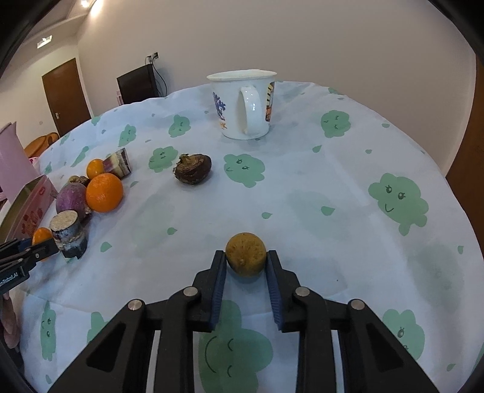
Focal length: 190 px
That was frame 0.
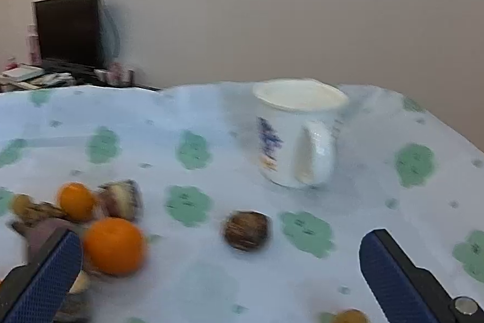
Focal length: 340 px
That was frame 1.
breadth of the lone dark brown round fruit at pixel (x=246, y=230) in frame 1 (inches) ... 1.6
